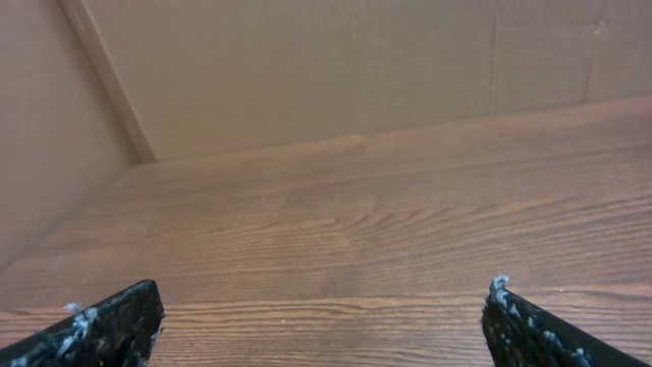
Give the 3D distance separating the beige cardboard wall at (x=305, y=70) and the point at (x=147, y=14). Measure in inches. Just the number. 11.5
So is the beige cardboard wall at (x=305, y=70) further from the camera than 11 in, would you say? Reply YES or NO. YES
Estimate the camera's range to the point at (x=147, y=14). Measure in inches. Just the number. 22.5
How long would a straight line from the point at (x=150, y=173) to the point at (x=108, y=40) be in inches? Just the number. 10.1
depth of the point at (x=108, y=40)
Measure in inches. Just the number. 23.8
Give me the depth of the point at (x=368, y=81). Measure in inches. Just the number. 22.7
